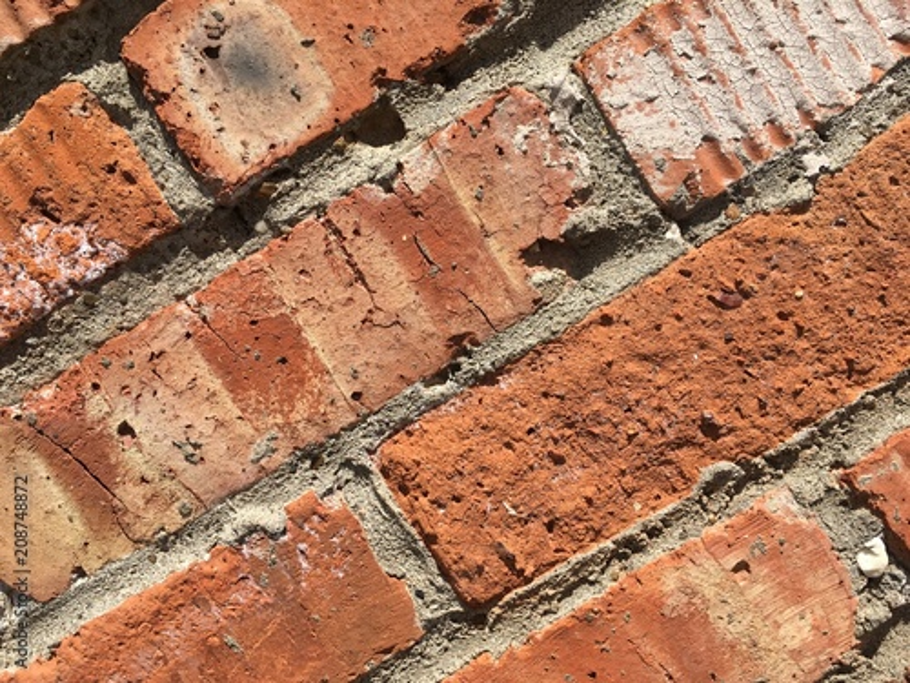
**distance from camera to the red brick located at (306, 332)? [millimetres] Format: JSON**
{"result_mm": 594}

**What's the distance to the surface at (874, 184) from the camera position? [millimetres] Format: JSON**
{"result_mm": 581}

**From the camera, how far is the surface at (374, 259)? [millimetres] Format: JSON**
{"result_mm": 589}

